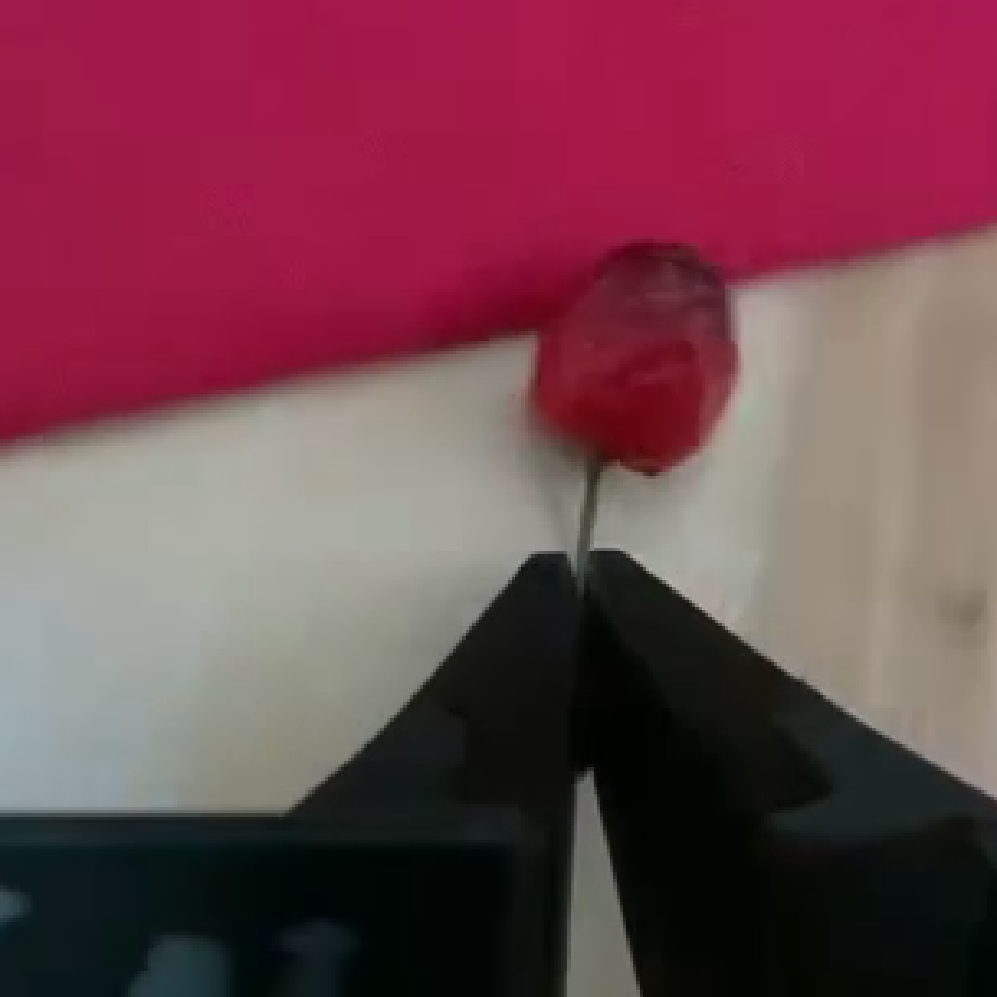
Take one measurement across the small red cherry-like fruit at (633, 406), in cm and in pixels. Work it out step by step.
Real span: about 1.9 cm
Opposite edges: (548, 325), (688, 458)
Span in pixels = sqrt((688 - 548)^2 + (458 - 325)^2) = 193 px
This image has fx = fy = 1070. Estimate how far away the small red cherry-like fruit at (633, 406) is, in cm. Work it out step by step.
Distance from the camera = focal length * real span / span in pixels = 1070 * 1.9 / 193 = 10.5 cm
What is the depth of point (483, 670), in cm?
7.8
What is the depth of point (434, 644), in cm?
10.1
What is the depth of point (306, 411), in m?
0.11
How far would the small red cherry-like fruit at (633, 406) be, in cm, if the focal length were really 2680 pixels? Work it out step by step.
Distance from the camera = focal length * real span / span in pixels = 2680 * 1.9 / 193 = 26.4 cm
